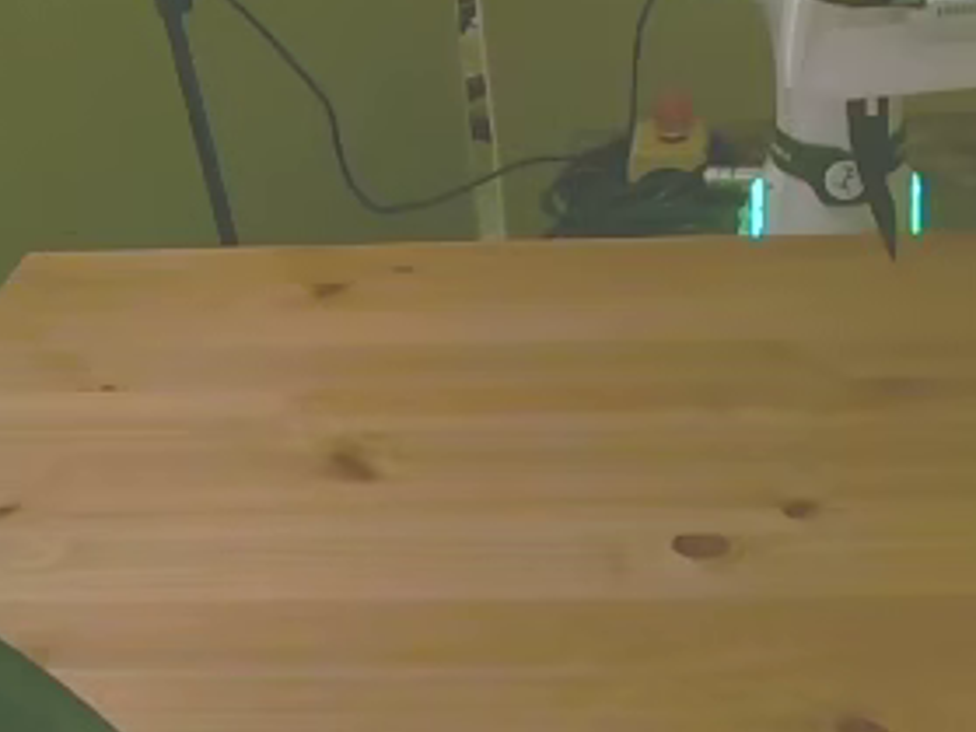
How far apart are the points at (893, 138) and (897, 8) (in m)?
0.071
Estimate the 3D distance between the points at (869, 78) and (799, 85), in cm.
3.7
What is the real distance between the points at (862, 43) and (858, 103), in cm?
3.5
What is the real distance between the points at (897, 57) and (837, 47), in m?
0.032
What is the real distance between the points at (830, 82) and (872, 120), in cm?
3.5
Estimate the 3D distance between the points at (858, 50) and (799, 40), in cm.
3.2
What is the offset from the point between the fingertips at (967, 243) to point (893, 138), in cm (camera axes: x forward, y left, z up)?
-4.0, 4.9, 5.4
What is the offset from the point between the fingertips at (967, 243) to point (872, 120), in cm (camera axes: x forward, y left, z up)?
-4.4, 6.1, 6.2
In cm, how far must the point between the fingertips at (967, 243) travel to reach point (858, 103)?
11.1
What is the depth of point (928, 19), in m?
0.695
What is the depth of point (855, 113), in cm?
72.7
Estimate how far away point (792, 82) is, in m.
0.711
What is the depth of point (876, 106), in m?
0.725
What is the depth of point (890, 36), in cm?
70.0
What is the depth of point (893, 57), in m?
0.705
